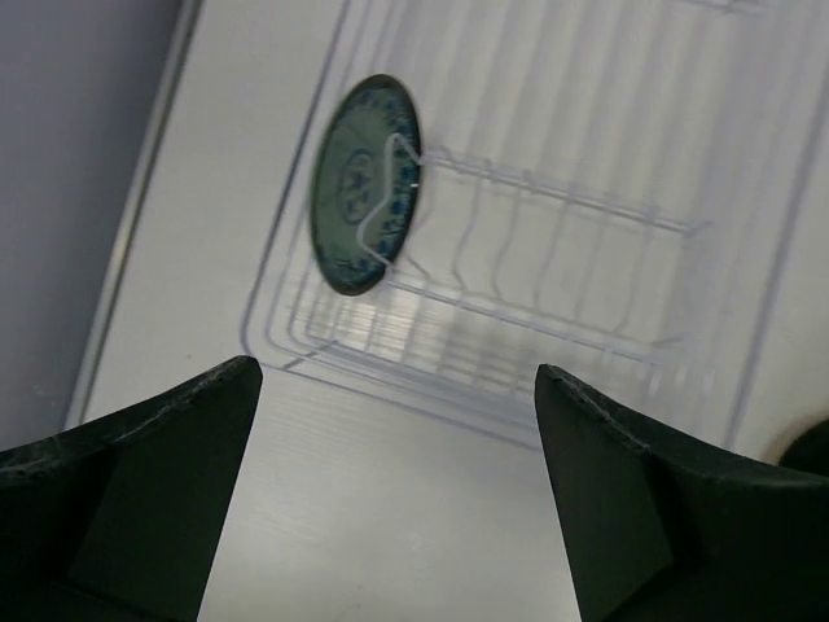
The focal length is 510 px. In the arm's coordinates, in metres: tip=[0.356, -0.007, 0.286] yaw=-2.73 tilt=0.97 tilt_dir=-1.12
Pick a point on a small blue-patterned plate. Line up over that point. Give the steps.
Small blue-patterned plate: at (378, 109)
Where the gripper would land: (425, 364)
Offset right in the picture ≈ -0.029 m
Offset up in the picture ≈ 0.169 m
Picture right, in the arm's axes = (cos(yaw), sin(yaw)) = (cos(-2.73), sin(-2.73)) = (-0.916, -0.400)
Picture up, in the arm's axes = (-sin(yaw), cos(yaw)) = (0.400, -0.916)
Move = offset right * picture right + offset up * picture up = -0.029 * (-0.916, -0.400) + 0.169 * (0.400, -0.916) = (0.094, -0.143) m
New position = tip + move = (0.356, -0.007) + (0.094, -0.143) = (0.450, -0.150) m
Length of the move = sqrt(0.094^2 + (-0.143)^2) = 0.171 m
Lined up already (within 0.02 m)? 0.171 >= 0.02, so no
